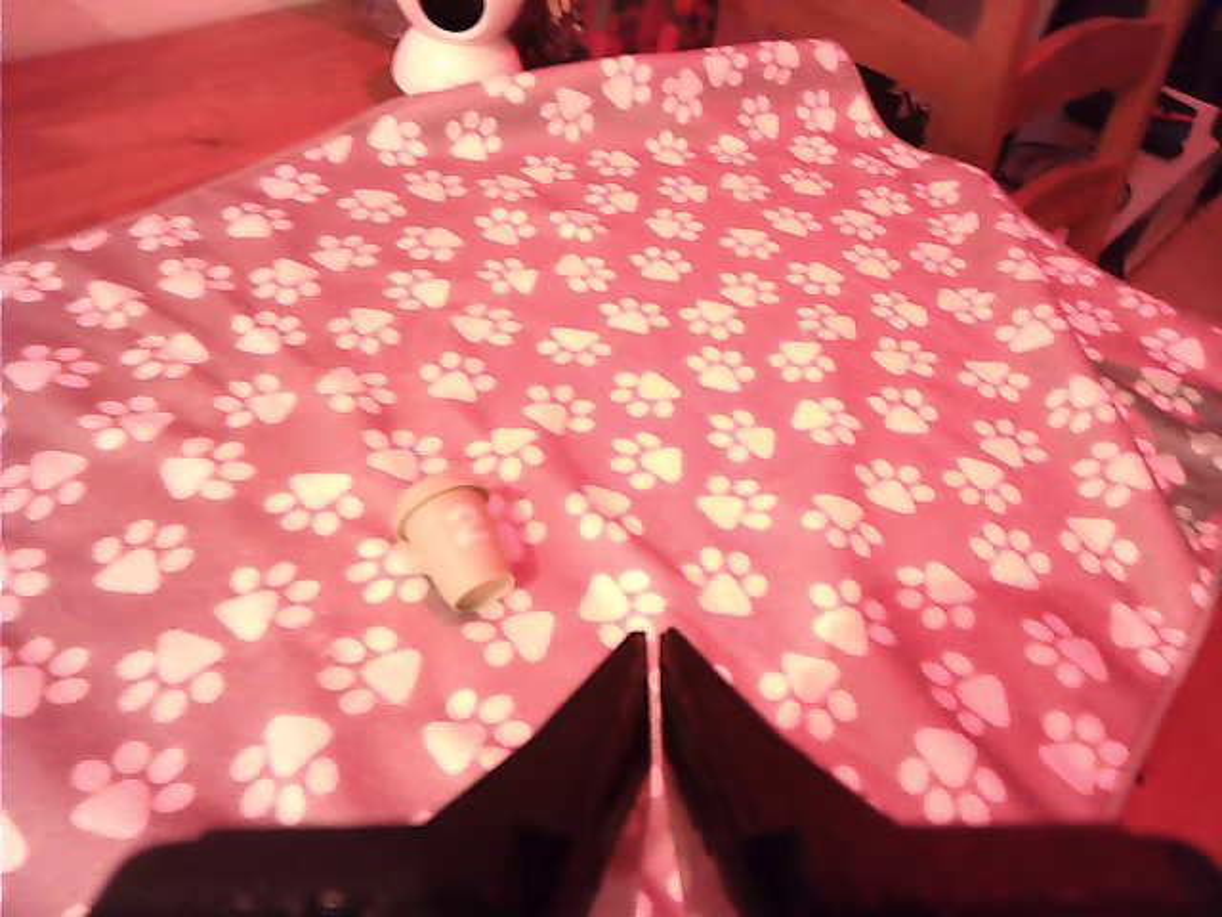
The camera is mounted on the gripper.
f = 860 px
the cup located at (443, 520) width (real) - 0.030 m
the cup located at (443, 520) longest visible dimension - 0.050 m
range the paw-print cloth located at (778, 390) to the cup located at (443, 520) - 0.187 m
